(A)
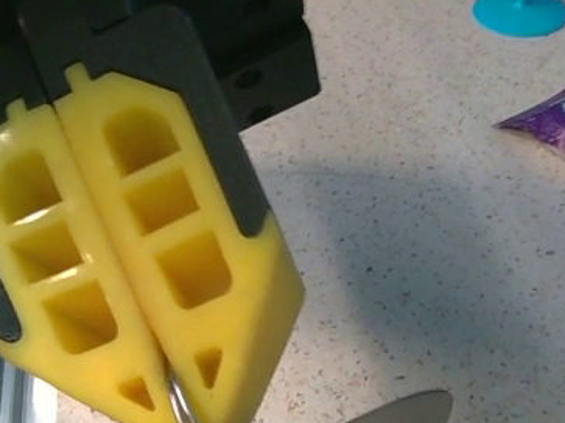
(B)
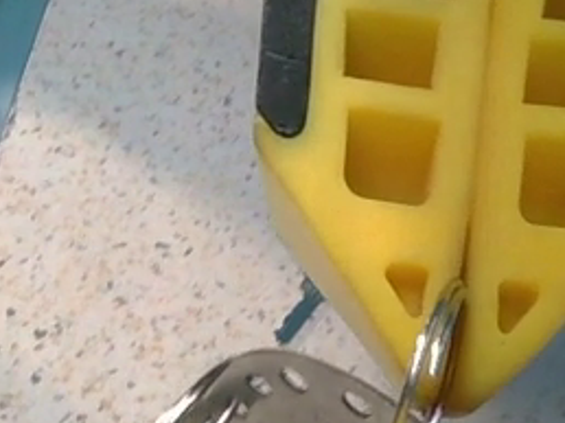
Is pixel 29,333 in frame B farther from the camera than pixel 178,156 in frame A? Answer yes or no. Yes
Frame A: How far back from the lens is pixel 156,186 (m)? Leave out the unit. 0.097
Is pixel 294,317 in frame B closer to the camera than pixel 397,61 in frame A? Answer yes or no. Yes
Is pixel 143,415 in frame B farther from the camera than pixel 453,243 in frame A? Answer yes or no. No
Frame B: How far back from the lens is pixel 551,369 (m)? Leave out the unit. 0.355
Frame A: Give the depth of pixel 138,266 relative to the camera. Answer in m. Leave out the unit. 0.095
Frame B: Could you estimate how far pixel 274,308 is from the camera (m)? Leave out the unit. 0.338
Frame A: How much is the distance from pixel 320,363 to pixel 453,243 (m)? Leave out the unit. 0.117
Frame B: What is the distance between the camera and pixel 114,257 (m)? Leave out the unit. 0.334
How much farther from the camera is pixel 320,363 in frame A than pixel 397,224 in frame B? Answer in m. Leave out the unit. 0.233
